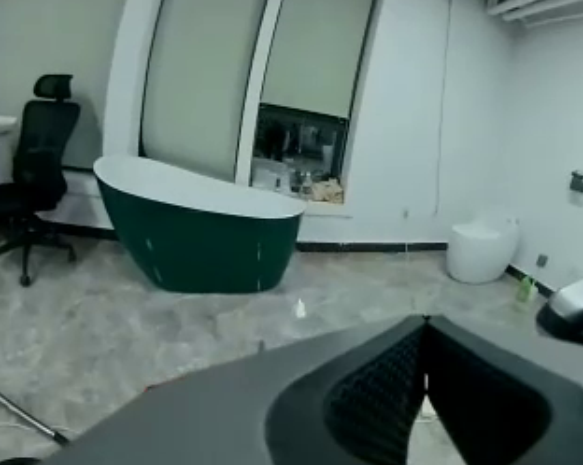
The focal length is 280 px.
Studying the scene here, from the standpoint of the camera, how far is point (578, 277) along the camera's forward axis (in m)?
1.363

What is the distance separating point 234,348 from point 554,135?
2.694m

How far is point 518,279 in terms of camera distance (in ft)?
6.465

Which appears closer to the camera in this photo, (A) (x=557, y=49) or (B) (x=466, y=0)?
(A) (x=557, y=49)

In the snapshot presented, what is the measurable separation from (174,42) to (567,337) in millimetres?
2609

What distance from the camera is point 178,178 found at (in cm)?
208.2

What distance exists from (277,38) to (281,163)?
3.293 ft

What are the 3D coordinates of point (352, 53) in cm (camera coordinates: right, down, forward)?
(39.8, -147.9, 205.3)

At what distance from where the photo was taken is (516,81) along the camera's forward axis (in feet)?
6.034

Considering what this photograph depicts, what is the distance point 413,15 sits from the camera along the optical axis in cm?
178.1

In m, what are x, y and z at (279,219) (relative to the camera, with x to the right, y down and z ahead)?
(-0.069, -0.073, 1.681)

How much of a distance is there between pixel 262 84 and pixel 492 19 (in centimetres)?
225.7

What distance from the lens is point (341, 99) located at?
221.0 centimetres

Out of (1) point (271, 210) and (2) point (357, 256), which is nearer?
(1) point (271, 210)

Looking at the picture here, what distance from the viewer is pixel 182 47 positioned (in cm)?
199.7

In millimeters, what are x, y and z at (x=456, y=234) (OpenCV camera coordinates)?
(1267, 50, 1972)

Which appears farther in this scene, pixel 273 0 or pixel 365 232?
pixel 365 232

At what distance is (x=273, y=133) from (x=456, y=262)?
183.4cm

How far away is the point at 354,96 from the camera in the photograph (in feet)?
7.171

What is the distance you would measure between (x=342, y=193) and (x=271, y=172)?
614mm

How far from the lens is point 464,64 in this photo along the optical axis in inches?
75.33
